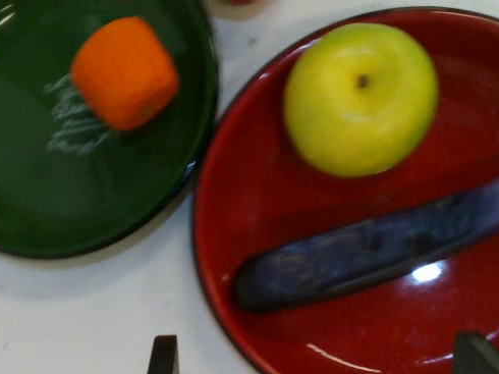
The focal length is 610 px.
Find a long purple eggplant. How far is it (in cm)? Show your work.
Position in the image: (355, 257)
Edge pixels: (374, 218), (393, 277)
Span in the image = √((393 - 374)² + (277 - 218)²) = 62 px
Physical span ≈ 3.5 cm
Distance = focal length · physical span / span in the image = 610 · 3.5 / 62 = 34.4 cm
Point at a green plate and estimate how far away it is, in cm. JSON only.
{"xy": [30, 173], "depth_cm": 44.6}
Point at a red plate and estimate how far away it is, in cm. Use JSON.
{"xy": [365, 357], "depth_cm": 37.1}
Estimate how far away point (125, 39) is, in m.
0.39
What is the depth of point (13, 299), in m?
0.43
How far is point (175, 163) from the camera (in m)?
0.41
